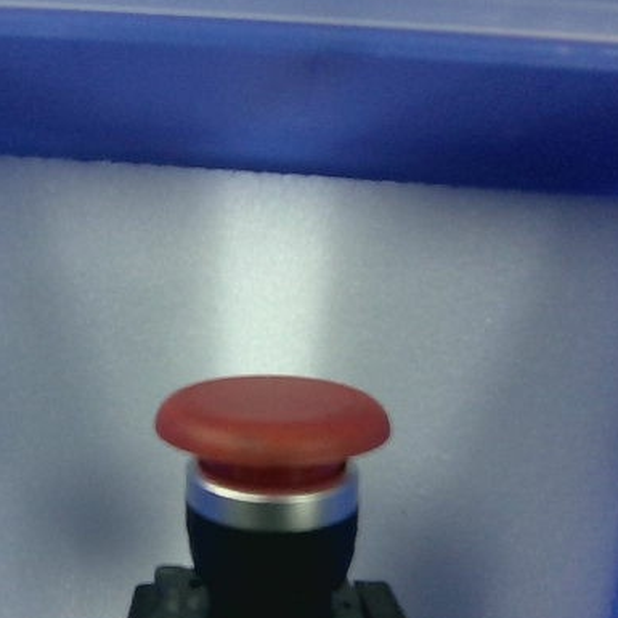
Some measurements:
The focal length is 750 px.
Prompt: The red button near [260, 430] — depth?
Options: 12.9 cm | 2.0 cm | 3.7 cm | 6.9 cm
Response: 12.9 cm

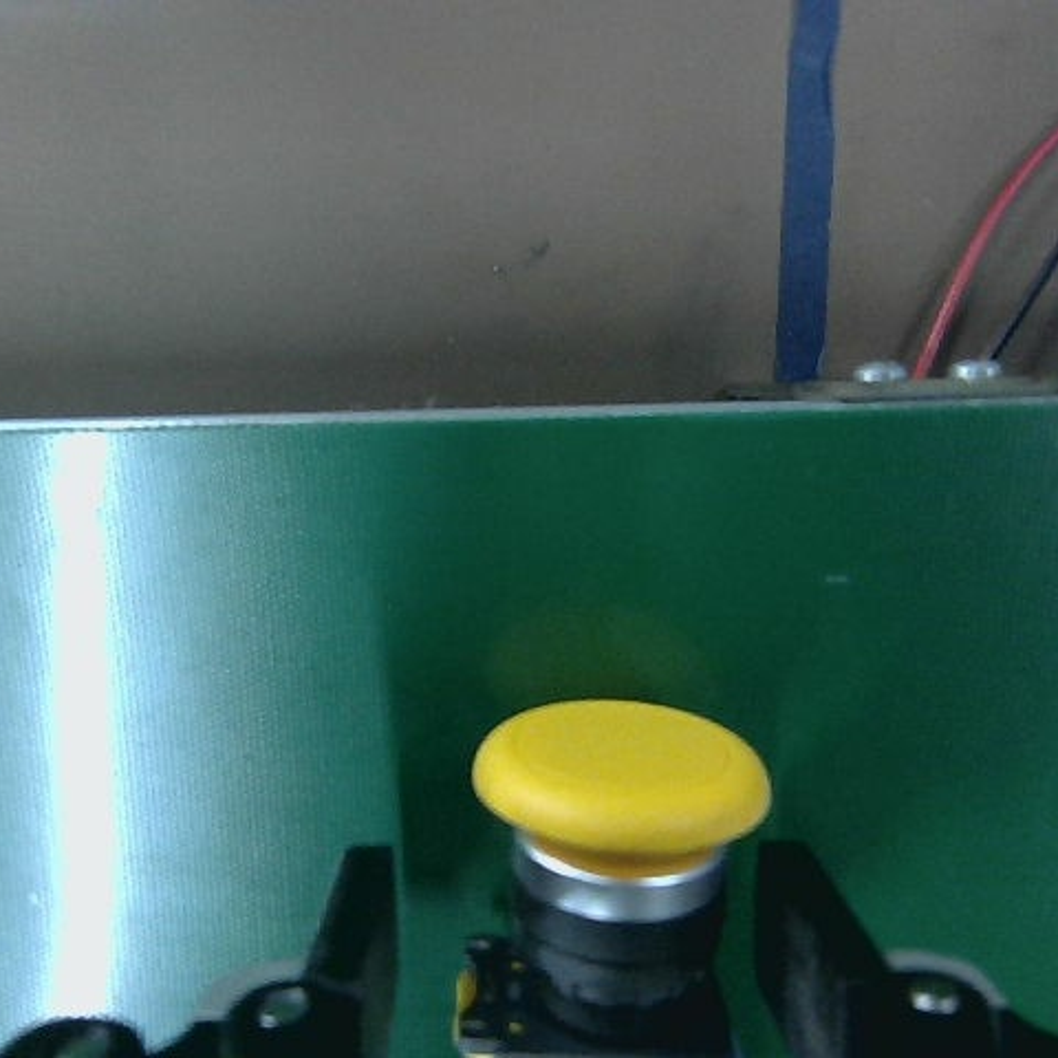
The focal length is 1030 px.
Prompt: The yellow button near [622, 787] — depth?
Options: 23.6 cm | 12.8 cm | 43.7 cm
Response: 12.8 cm

